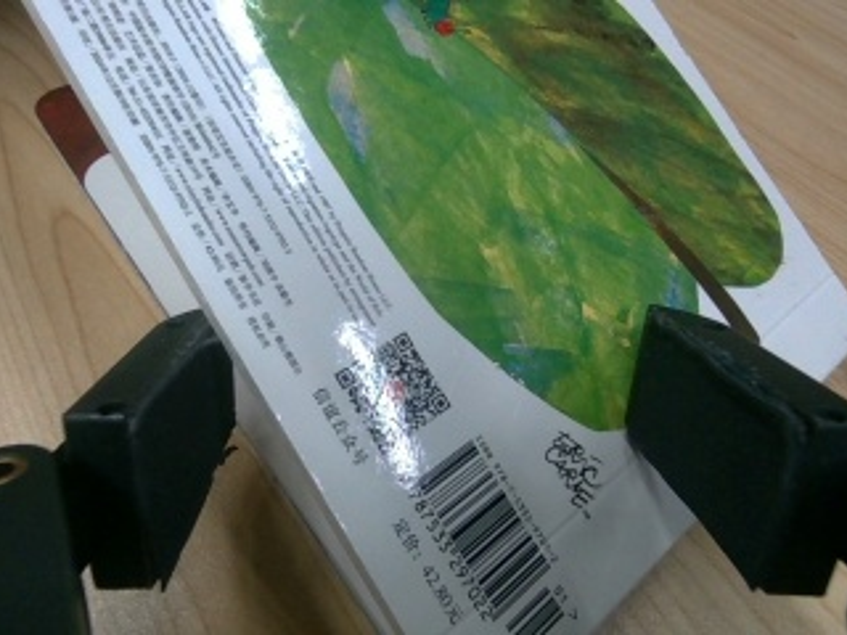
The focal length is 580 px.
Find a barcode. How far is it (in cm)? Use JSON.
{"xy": [493, 546], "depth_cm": 9.3}
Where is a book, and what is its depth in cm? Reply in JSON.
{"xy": [424, 181], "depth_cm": 10.4}
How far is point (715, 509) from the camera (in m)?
0.074
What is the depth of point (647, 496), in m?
0.095
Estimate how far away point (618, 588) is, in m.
0.098
